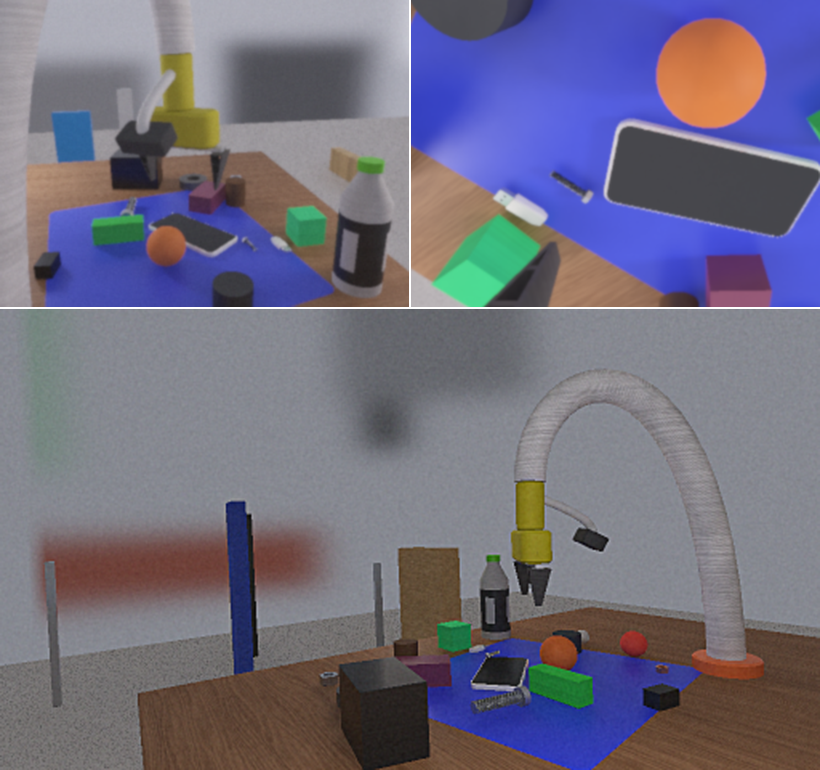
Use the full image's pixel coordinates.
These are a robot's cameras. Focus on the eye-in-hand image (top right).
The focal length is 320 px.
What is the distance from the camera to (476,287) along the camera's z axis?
25.9 centimetres

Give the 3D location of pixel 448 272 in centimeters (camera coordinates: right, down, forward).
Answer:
(-11.9, 8.6, 25.4)

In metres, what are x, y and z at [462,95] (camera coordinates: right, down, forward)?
(-0.101, -0.039, 0.226)

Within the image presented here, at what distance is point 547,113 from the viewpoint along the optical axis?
0.731 ft

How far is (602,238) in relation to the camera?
0.280 metres

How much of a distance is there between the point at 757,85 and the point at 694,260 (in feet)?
0.614

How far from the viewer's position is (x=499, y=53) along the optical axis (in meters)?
0.205

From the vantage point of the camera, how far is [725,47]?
0.133 metres

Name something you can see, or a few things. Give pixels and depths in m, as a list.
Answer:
- phone (708, 179): 0.221 m
- ball (710, 73): 0.135 m
- bolt (573, 186): 0.245 m
- plug (521, 206): 0.261 m

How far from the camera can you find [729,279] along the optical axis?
25.0 centimetres

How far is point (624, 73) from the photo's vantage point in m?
0.198

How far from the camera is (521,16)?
0.180 m
